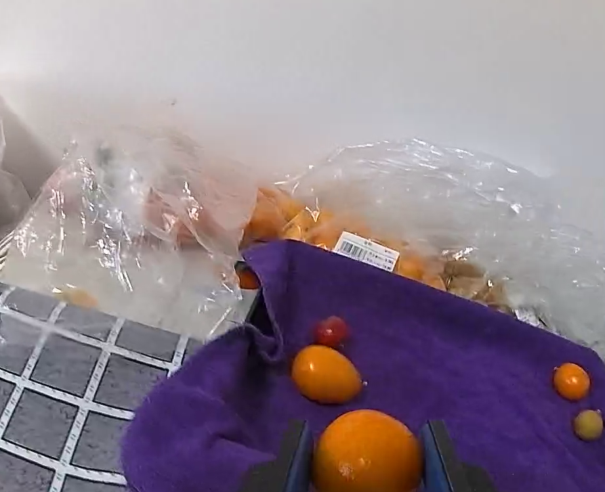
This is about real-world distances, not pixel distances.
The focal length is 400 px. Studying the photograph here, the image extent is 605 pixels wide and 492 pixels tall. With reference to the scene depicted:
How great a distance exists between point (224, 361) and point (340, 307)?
143 millimetres

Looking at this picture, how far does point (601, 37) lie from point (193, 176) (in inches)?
18.99

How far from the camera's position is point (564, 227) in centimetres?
40.3

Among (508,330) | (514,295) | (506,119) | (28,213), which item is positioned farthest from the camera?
(506,119)

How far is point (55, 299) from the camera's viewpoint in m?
0.223

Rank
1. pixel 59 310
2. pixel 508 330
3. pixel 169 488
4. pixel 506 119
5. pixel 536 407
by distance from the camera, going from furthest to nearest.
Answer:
1. pixel 506 119
2. pixel 508 330
3. pixel 536 407
4. pixel 59 310
5. pixel 169 488

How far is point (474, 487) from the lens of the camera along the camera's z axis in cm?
7.1

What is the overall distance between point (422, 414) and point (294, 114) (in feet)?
1.080

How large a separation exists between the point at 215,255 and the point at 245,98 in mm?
226

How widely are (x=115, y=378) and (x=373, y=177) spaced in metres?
0.293

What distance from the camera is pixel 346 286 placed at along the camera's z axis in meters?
0.317

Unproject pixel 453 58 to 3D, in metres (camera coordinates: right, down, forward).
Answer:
(0.152, -0.213, 0.387)

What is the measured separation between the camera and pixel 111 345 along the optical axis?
21.4 centimetres

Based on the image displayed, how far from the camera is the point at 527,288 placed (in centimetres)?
36.9

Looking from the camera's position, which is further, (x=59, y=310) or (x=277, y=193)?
(x=277, y=193)

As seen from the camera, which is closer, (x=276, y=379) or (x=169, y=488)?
(x=169, y=488)

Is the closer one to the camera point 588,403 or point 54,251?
point 54,251

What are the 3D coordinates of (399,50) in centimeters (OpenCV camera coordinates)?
(9.3, -21.5, 39.0)

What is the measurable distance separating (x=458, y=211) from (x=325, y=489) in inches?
14.42

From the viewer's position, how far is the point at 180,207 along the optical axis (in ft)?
0.972

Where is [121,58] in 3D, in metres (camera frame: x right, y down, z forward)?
(-0.216, -0.227, 0.405)

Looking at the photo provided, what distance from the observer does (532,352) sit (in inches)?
12.49

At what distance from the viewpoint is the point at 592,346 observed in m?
0.384
